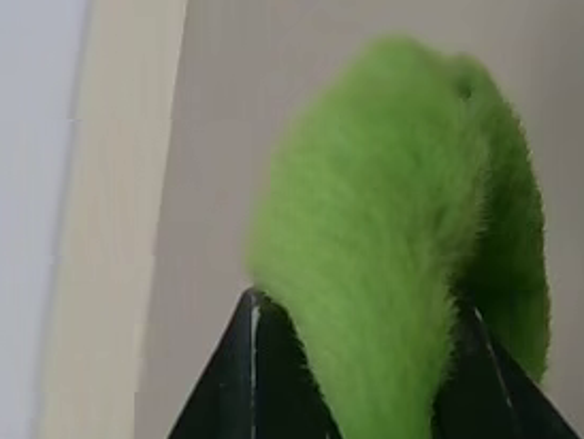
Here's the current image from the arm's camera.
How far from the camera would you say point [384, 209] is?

7.4 centimetres from the camera.

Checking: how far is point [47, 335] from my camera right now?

Point [47, 335] sits about 59.8 centimetres away.

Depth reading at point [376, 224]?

Looks like 7.4 centimetres.

